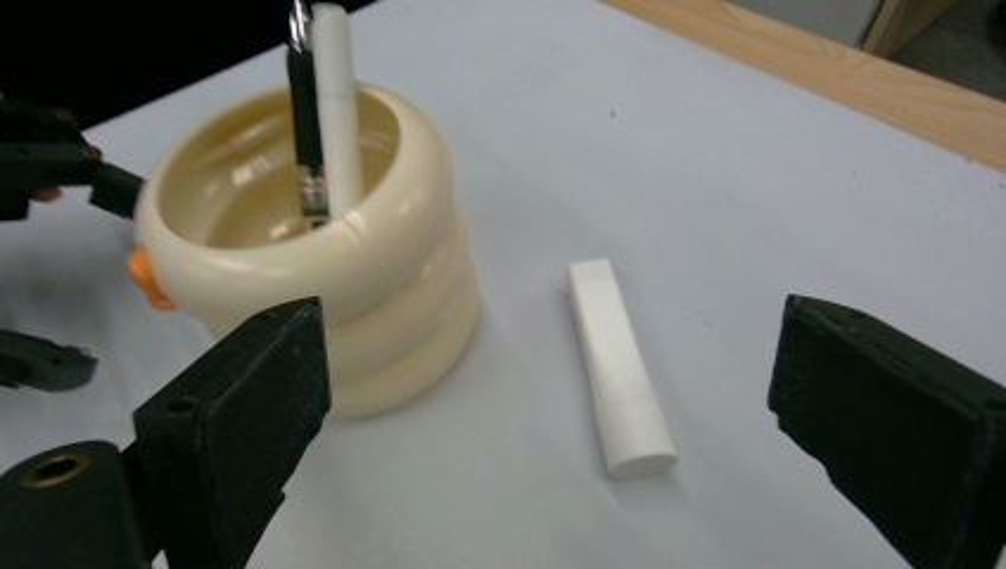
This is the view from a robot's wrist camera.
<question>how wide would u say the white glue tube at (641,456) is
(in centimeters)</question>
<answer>2.0 centimeters</answer>
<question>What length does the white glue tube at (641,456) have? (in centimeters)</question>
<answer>8.9 centimeters</answer>
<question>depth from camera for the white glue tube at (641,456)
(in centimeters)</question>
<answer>17.0 centimeters</answer>
